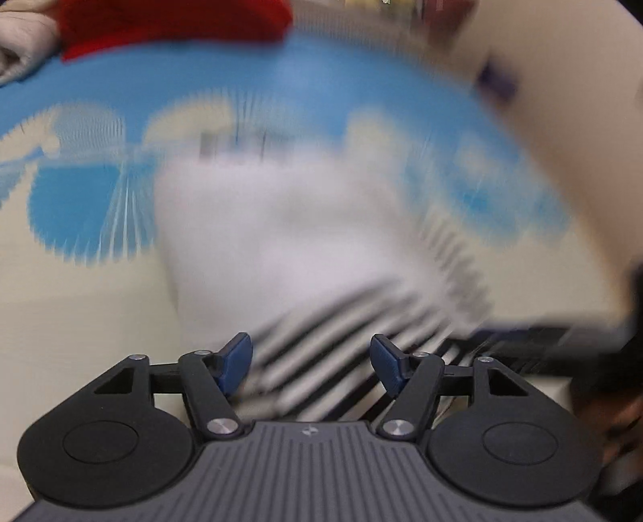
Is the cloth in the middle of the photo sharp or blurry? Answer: The cloth in the middle is blurry, while the gripper in front of it is fairly sharp.
If I'm looking through this camera, how far away is the surface at (215,77)? Answer in m. Answer in a sentence. Answer: The surface at (215,77) sits 0.430m from the camera.
How far is the surface at (326,102) from where the picture was taken? Answer in m. Answer in a sentence. Answer: The range from the camera to the surface at (326,102) is 0.486m.
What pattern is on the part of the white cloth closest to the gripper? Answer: Black and white stripes
Find the depth of the surface at (557,213). Answer in m. Answer in a sentence. Answer: In camera coordinates, the surface at (557,213) has a depth of 0.634m.
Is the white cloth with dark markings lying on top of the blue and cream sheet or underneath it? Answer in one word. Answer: Top
Need depth of the spot located at (498,80) from the camera. Answer in m. Answer in a sentence. Answer: In camera coordinates, the spot located at (498,80) has a depth of 0.925m.
